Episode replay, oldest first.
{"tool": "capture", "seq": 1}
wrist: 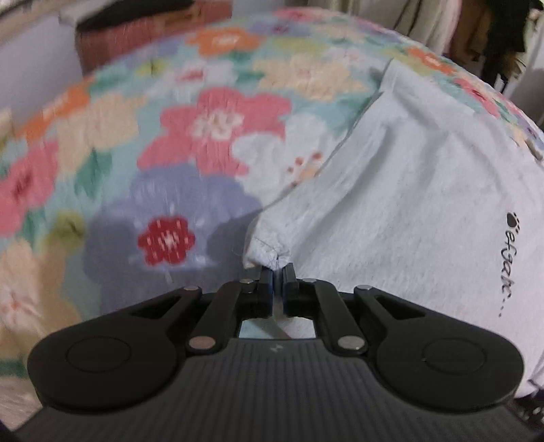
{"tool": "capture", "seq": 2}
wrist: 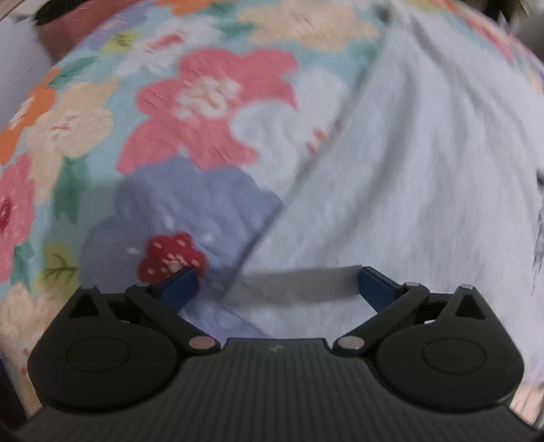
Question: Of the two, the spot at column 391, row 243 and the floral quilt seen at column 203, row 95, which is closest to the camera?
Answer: the spot at column 391, row 243

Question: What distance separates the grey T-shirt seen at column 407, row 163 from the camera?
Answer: approx. 0.168 metres

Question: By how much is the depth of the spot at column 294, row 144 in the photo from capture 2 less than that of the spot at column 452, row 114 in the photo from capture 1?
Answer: 0.143 metres

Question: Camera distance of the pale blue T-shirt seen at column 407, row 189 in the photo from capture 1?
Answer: approx. 0.227 metres

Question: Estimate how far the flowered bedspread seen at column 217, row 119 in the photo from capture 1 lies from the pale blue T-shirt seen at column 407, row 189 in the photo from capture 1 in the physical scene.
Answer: approx. 0.220 metres

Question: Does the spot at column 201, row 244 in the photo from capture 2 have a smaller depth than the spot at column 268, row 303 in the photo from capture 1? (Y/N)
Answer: N

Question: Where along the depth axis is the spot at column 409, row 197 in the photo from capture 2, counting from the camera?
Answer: approx. 0.160 metres

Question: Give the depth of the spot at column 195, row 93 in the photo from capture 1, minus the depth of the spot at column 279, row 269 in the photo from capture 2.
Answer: 0.155 metres

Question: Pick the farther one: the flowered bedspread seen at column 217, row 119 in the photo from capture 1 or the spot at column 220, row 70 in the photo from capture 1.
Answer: the spot at column 220, row 70 in the photo from capture 1

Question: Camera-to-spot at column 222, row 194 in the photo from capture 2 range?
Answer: approx. 0.169 metres

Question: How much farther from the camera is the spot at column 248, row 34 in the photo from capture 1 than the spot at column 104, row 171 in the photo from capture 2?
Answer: 0.286 metres

